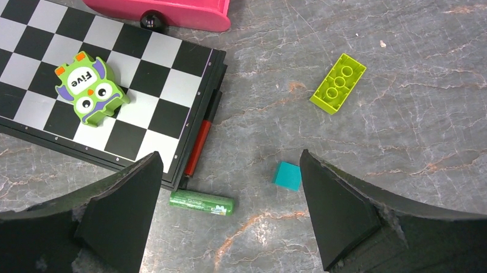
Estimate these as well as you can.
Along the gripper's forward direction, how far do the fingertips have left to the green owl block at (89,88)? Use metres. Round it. 0.12 metres or so.
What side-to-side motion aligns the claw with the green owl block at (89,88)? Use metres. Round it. 0.14 metres left to line up with the green owl block at (89,88).
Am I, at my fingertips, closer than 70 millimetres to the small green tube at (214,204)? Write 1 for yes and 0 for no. 0
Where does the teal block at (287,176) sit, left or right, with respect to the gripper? Right, I think.
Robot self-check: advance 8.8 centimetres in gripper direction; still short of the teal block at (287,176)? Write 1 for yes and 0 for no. 0
